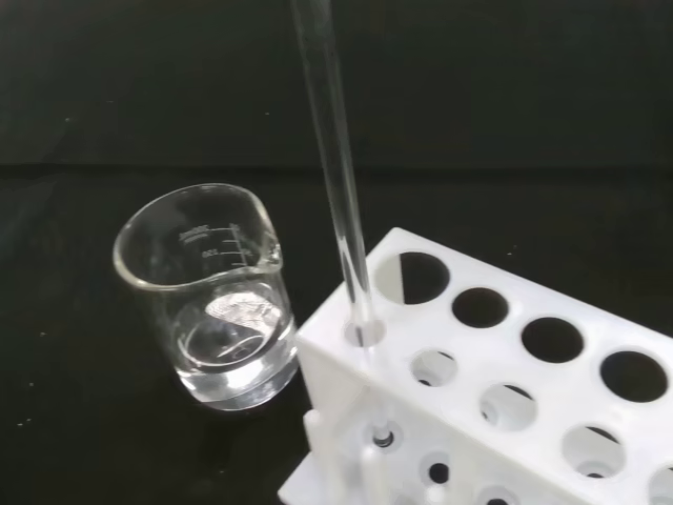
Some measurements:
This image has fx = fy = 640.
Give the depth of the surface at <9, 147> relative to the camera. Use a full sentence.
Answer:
The depth of the surface at <9, 147> is 21.2 inches.
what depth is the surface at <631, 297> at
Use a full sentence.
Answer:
By my estimate, the surface at <631, 297> is 13.7 inches from the camera.
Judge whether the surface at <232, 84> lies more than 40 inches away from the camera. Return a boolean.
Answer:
False
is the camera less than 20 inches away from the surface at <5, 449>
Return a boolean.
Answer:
True
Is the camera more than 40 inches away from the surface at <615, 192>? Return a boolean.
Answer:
False
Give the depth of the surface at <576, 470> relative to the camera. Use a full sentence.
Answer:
The range from the camera to the surface at <576, 470> is 7.8 inches.
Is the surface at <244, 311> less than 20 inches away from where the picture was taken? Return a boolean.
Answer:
True
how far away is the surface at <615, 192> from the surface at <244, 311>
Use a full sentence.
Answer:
The vector from the surface at <244, 311> to the surface at <615, 192> has a length of 9.9 inches.
